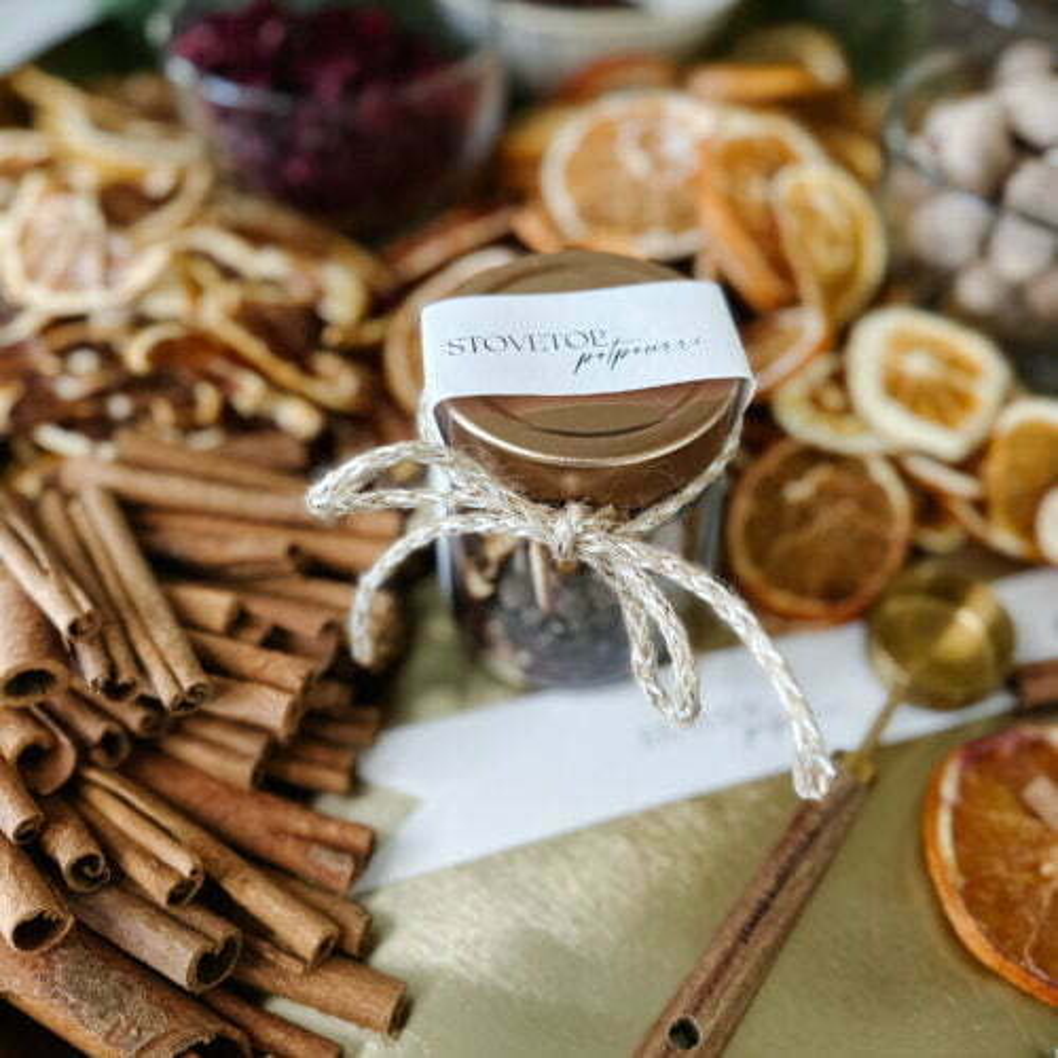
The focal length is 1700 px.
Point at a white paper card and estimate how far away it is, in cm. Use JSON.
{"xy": [578, 343], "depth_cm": 33.6}
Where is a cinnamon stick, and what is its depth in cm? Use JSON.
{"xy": [183, 491], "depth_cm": 39.7}
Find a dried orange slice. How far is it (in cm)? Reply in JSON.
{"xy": [750, 202], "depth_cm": 46.0}
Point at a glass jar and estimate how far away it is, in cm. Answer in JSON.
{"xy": [574, 468], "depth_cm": 32.0}
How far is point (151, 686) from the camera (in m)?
0.35
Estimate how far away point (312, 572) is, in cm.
40.1
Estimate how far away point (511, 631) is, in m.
0.39
